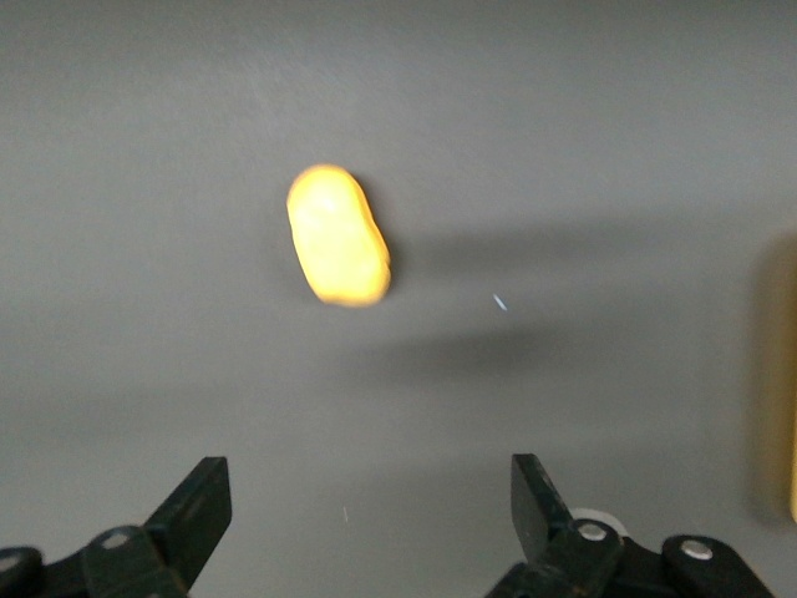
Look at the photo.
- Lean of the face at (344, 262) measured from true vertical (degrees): 83°
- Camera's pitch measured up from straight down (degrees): 14°
